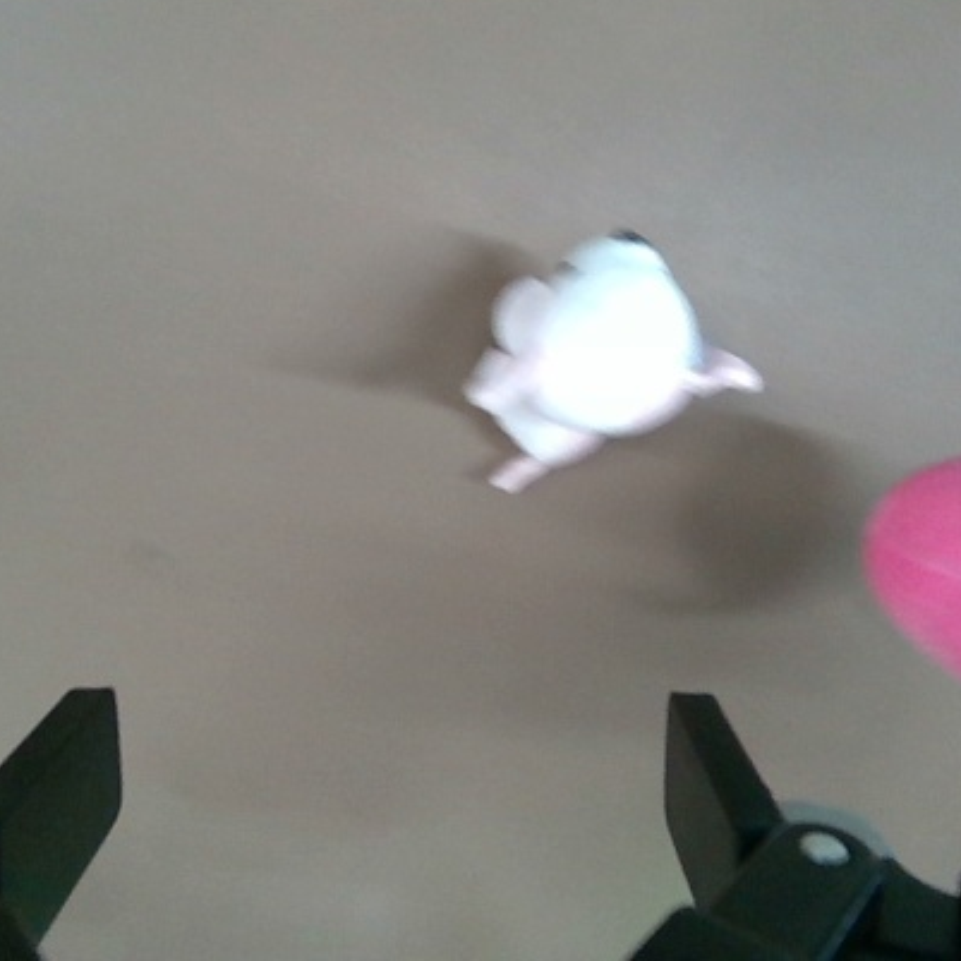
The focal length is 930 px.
[INFO] jaw tip to the plush at (600, 355) distance: 35.7cm
